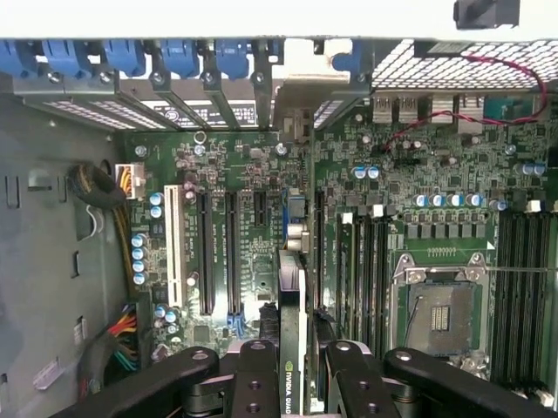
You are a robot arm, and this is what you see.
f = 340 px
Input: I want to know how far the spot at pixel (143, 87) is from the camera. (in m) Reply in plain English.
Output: In this image, the depth of the spot at pixel (143, 87) is roughly 0.144 m.
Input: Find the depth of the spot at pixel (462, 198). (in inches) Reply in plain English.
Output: The camera is separated from the spot at pixel (462, 198) by 9.8 in.
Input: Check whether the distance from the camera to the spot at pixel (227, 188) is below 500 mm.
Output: yep
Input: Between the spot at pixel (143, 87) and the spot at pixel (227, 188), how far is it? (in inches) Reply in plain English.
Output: Between the spot at pixel (227, 188) and the spot at pixel (143, 87), the distance is 4.4 in.
